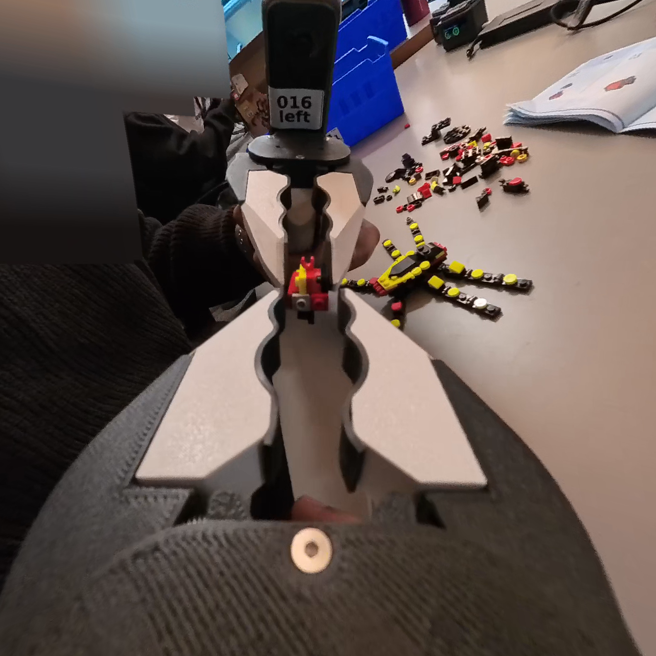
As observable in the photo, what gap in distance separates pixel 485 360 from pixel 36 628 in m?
0.220

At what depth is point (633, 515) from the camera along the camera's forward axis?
141mm

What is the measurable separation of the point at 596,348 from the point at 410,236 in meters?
0.196

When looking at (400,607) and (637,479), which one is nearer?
(400,607)

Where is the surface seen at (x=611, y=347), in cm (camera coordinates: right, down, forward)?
(14.8, 1.0, 18.3)

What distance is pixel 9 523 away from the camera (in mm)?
161

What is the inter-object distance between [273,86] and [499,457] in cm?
25.1

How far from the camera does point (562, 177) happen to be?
0.280m

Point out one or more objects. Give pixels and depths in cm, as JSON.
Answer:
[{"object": "open instruction booklet", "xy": [623, 90], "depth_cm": 28.3}, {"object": "grey studded block", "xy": [301, 304], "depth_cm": 14.3}, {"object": "blue bin", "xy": [368, 93], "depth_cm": 54.4}]

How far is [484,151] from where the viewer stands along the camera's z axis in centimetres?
35.6

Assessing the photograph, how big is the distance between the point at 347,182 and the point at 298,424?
17.8cm

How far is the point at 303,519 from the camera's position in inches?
8.12

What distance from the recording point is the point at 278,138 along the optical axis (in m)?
0.241

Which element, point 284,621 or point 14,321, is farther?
point 14,321

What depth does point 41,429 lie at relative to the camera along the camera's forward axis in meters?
0.175

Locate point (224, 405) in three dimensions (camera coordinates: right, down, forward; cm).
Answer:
(-2.5, 1.8, 7.8)

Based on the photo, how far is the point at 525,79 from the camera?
16.55 inches

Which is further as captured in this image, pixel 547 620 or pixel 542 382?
pixel 542 382
